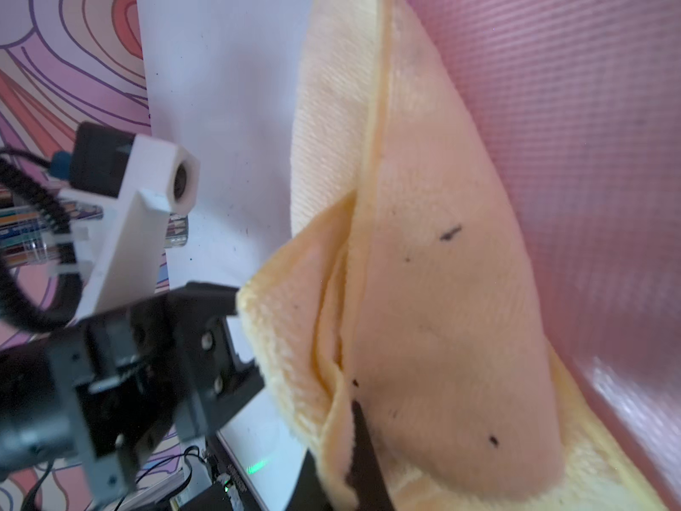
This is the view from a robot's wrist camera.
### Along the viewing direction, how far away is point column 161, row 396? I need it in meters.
0.151 m

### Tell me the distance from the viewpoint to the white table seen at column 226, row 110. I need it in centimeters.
26.1 cm

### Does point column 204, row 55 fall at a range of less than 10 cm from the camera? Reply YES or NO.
NO

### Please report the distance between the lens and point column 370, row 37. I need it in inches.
3.7 in

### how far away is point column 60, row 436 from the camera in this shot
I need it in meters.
0.138 m

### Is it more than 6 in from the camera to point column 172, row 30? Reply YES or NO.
YES

